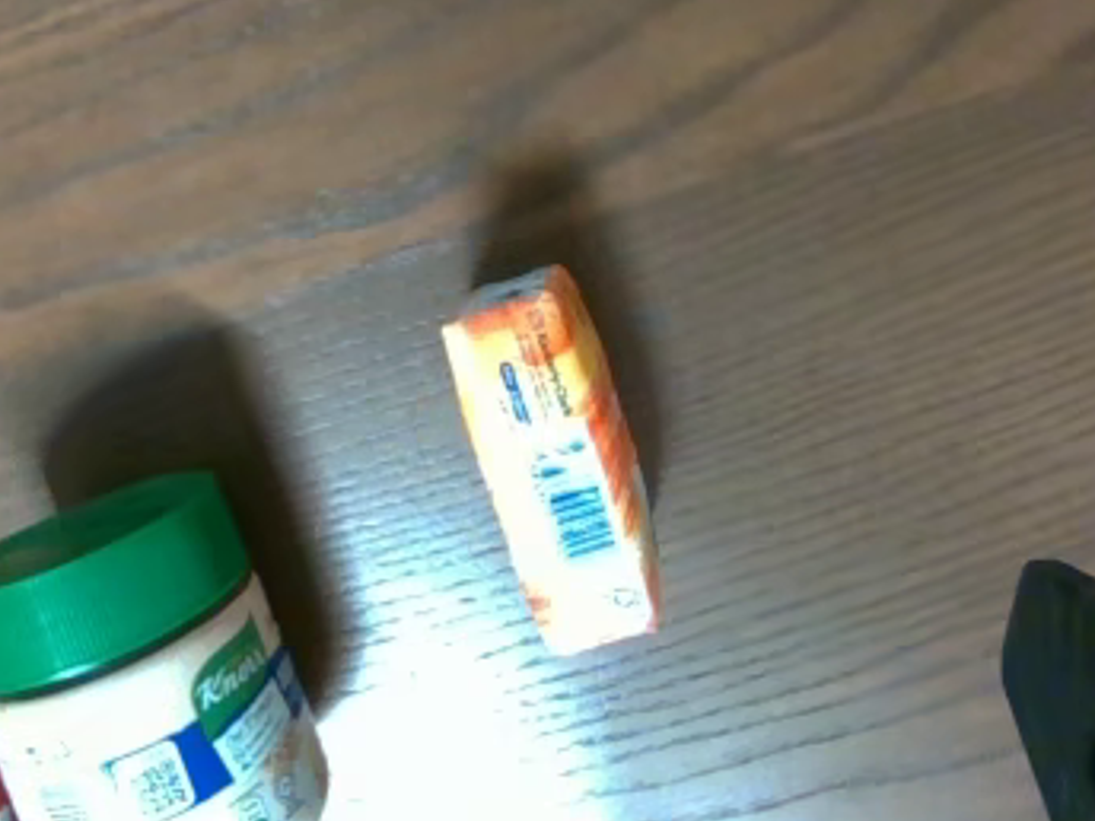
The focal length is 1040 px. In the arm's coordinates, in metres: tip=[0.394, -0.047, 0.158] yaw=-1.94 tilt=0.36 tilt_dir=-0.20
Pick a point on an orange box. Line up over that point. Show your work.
Orange box: pixel (536, 386)
Going straight down, the gripper lands at: (495, 429)
Gap right in the image ≈ 0.008 m
Gap up in the image ≈ 0.010 m
Image right, in the arm's axes = (cos(yaw), sin(yaw)) = (cos(-1.94), sin(-1.94)) = (-0.361, -0.933)
Image up, in the arm's axes = (-sin(yaw), cos(yaw)) = (0.933, -0.361)
Move = gap right × image right + gap up × image up = 0.008 × (-0.361, -0.933) + 0.010 × (0.933, -0.361) = (0.006, -0.011) m
Target = tip + move = (0.394, -0.047) + (0.006, -0.011) = (0.400, -0.058) m
Length of the move = √(0.006² + (-0.011)²) = 0.013 m
Lined up before the move (within 0.02 m)? 0.013 < 0.02, so yes
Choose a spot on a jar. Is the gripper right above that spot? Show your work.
Jar: pixel (144, 714)
Going straight down, the gripper lands at: (495, 429)
Gap right in the image ≈ -0.071 m
Gap up in the image ≈ -0.058 m
Image right, in the arm's axes = (cos(yaw), sin(yaw)) = (cos(-1.94), sin(-1.94)) = (-0.361, -0.933)
Image up, in the arm's axes = (-sin(yaw), cos(yaw)) = (0.933, -0.361)
Move = gap right × image right + gap up × image up = -0.071 × (-0.361, -0.933) + (-0.058) × (0.933, -0.361) = (-0.028, 0.087) m
Target = tip + move = (0.394, -0.047) + (-0.028, 0.087) = (0.366, 0.040) m
Length of the move = √((-0.028)² + 0.087²) = 0.091 m
Lined up (within 0.02 m)? 0.091 ≥ 0.02, so no
